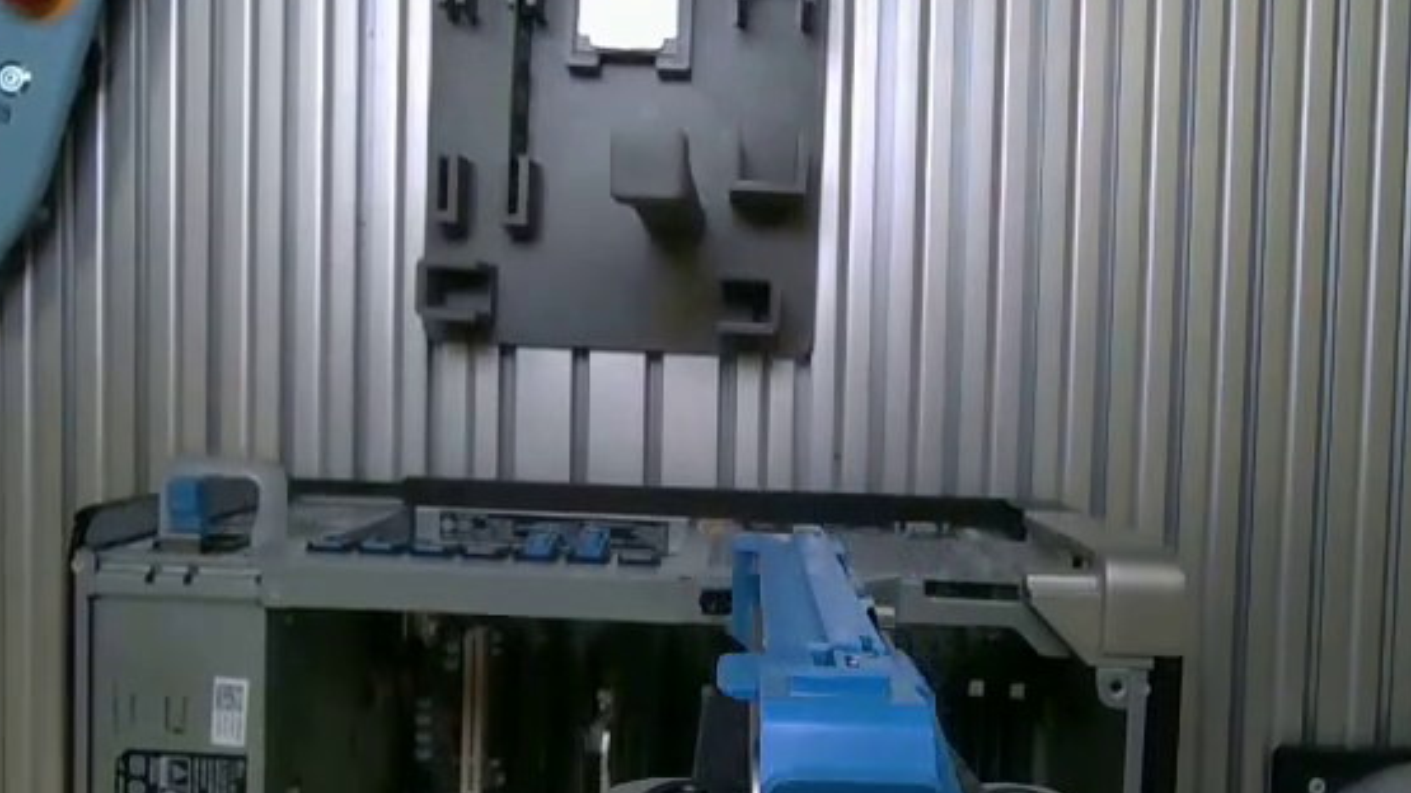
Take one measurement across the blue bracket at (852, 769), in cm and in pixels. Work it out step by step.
Actual span ~ 2.2 cm
Opposite edges: (758, 787), (948, 752)
Span in pixels = sqrt((948 - 758)**2 + (787 - 752)**2) = 193 px
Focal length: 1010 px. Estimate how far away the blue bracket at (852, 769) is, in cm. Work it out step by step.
Depth = focal length * actual span / span in pixels = 1010 * 2.2 / 193 = 11.5 cm
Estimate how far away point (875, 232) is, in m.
0.530
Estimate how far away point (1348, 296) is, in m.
0.529
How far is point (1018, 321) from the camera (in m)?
0.531
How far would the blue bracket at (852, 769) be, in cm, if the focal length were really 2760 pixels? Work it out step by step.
Depth = focal length * actual span / span in pixels = 2760 * 2.2 / 193 = 31.5 cm
